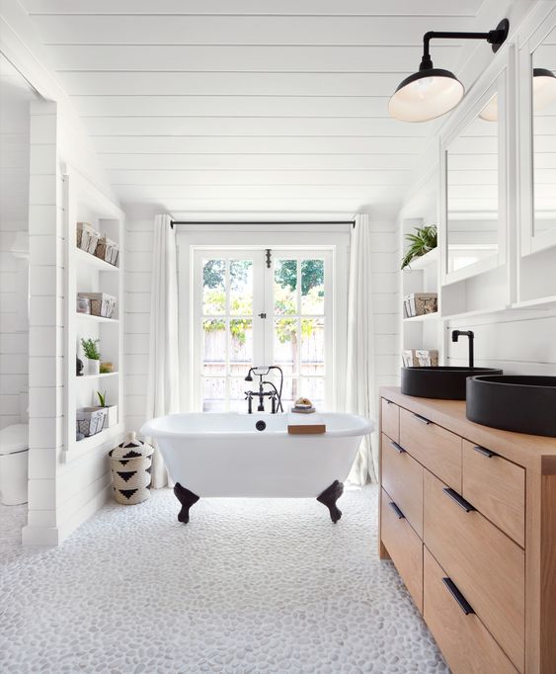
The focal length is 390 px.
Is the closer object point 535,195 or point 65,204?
point 535,195

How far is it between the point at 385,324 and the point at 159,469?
2195mm

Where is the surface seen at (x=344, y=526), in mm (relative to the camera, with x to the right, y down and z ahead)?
(419, 1197, 2439)

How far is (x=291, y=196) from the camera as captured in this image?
9.77 ft

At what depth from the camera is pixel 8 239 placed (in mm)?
3170

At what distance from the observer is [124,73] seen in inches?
80.8

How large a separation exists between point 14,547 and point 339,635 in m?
1.87

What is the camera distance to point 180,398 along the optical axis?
3.23 metres

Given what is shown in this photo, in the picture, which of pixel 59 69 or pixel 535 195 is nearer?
pixel 535 195

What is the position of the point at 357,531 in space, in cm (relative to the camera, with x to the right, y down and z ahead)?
(49, 120, 238)

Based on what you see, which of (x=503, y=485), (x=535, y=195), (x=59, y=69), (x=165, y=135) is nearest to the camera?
(x=503, y=485)

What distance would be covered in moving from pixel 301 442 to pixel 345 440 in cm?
27

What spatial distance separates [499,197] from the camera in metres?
1.47

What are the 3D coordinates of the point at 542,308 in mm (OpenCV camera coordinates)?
(987, -105, 1438)

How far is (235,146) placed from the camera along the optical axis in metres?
2.51

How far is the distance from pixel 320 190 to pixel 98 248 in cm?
168

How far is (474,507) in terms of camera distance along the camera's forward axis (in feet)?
3.51

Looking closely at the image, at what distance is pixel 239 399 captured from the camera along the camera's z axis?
11.0ft

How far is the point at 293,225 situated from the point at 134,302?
149 centimetres

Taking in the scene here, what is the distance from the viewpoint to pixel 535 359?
1.53 metres

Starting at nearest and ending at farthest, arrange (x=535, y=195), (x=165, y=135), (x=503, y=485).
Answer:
(x=503, y=485) < (x=535, y=195) < (x=165, y=135)

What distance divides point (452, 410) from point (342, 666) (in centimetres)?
102

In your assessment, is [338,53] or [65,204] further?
[65,204]
